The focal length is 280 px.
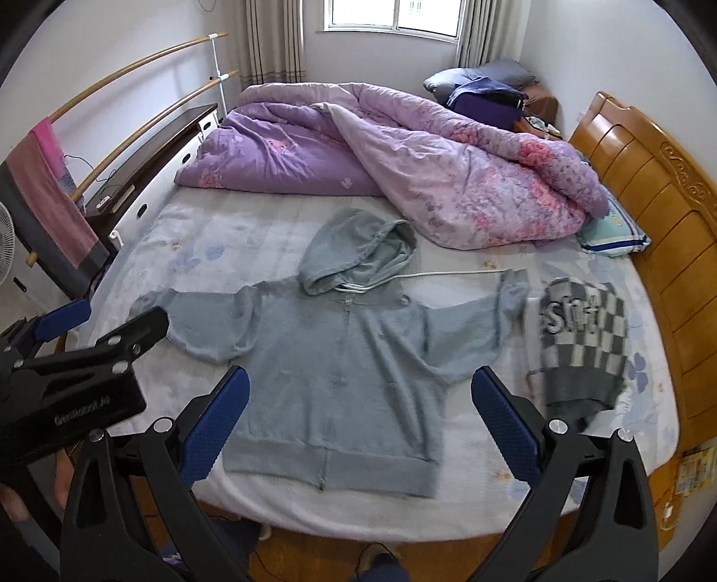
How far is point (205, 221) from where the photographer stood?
2.477ft

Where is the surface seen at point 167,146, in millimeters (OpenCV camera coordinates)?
(-1304, -987, 1344)

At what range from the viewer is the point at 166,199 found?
2.658 ft

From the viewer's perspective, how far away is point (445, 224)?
723mm

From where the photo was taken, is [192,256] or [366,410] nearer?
[366,410]

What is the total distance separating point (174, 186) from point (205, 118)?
1.383m

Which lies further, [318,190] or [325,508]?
[318,190]

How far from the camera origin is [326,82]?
7.558 ft

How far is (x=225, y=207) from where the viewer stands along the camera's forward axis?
79.2 centimetres

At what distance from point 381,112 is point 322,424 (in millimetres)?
1214

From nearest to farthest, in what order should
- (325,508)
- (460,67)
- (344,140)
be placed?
1. (325,508)
2. (344,140)
3. (460,67)

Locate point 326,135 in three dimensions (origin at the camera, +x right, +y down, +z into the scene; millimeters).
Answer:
(-120, -572, 894)

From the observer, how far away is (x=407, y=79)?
220.3 cm

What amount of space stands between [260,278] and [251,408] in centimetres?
31.7

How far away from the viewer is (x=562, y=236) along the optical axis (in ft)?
2.410

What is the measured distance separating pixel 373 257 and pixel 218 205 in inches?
21.73

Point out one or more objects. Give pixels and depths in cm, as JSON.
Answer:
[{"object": "grey-and-white checked sweater", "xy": [583, 344], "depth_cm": 43.3}]

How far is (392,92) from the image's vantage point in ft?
3.314
